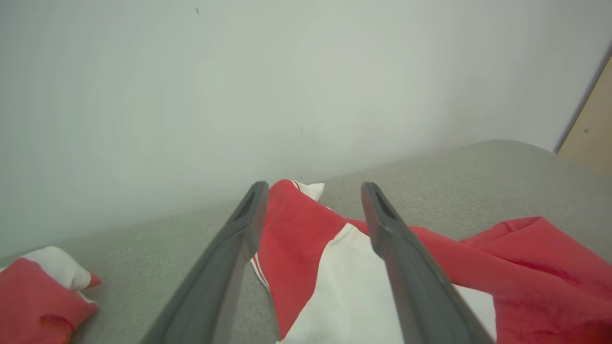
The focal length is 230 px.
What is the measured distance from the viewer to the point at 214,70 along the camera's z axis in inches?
15.37

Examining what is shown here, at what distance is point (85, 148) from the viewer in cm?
36.9

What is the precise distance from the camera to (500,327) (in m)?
0.172

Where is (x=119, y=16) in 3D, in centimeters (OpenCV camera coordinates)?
(-26.6, -23.7, 31.4)

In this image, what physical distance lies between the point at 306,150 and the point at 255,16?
0.267m

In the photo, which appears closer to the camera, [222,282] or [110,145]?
[222,282]

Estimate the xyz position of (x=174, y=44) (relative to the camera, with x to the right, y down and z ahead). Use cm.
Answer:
(-20.6, -21.5, 35.4)

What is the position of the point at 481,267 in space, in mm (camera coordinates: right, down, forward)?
(146, 71, 189)

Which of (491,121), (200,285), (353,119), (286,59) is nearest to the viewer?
(200,285)

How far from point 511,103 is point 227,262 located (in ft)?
3.257

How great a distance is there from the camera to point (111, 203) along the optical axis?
1.388ft

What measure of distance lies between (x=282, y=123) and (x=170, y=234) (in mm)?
295

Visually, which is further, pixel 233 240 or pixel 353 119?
pixel 353 119

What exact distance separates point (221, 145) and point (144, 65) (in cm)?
17.2

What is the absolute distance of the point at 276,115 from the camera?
0.466 metres

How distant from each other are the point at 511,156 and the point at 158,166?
733mm

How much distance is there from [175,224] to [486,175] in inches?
20.46

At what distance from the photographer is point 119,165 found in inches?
15.75

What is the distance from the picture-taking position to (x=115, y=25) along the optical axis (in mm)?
316

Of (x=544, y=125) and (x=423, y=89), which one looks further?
(x=544, y=125)

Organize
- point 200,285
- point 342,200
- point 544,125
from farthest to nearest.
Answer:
point 544,125 > point 342,200 > point 200,285

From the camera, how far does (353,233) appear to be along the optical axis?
0.209 m

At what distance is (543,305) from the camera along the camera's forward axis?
17.2 cm
